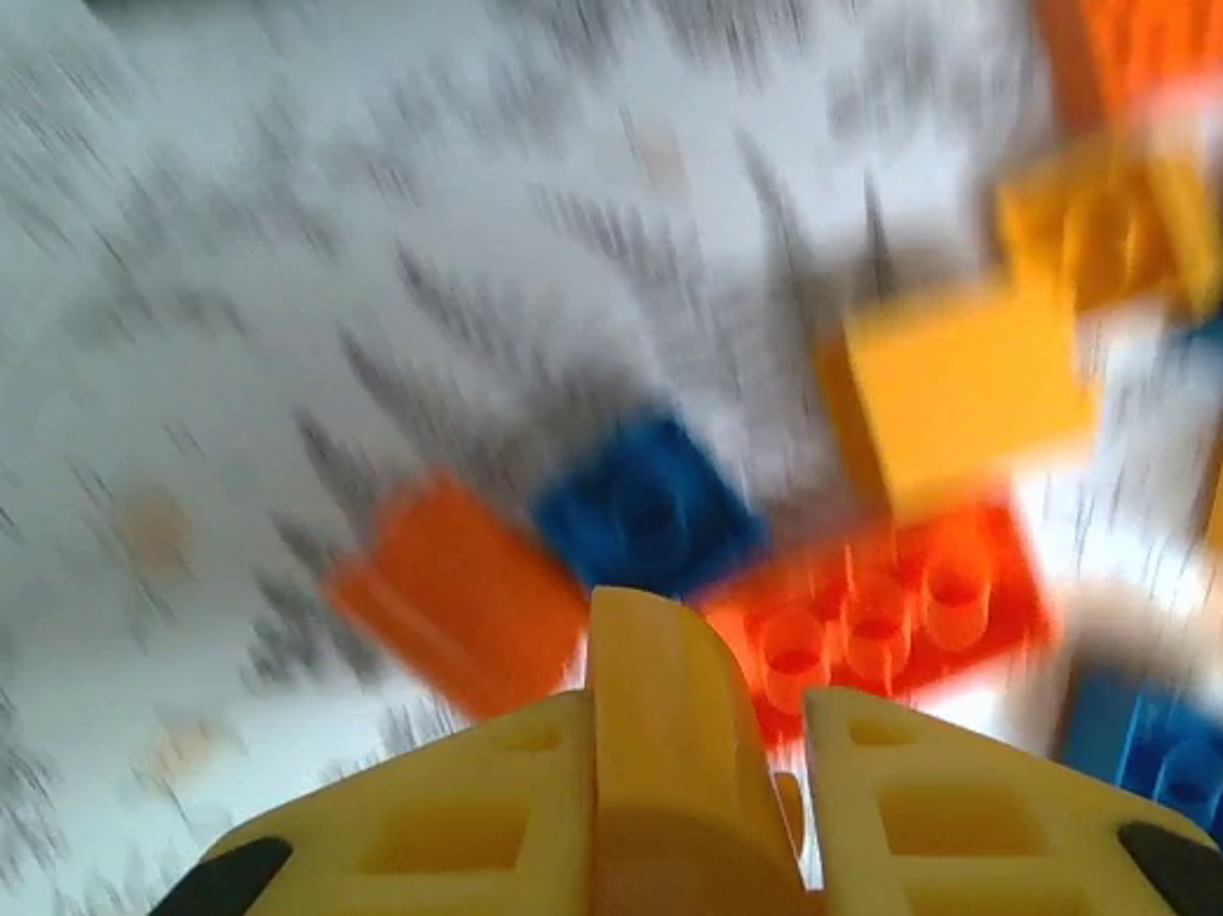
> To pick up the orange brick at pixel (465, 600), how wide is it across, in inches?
About 1.1 in across.
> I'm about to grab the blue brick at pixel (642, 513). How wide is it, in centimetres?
Around 3.1 cm, I'd say.
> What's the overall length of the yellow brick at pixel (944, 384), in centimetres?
4.6 cm or so.
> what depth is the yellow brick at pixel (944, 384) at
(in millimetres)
157 mm or so.
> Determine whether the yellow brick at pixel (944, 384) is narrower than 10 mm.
no
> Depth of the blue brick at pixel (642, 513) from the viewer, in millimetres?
Estimated at 166 mm.
